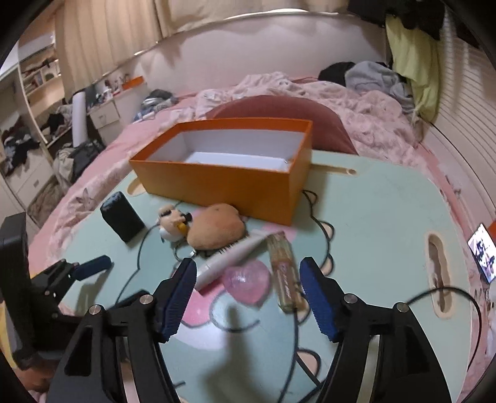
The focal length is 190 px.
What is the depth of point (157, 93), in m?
1.176
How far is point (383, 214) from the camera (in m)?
0.180
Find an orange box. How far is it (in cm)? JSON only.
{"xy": [262, 183], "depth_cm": 16.6}
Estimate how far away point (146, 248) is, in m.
0.201
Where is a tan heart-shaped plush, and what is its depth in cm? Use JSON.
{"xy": [217, 227], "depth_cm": 17.0}
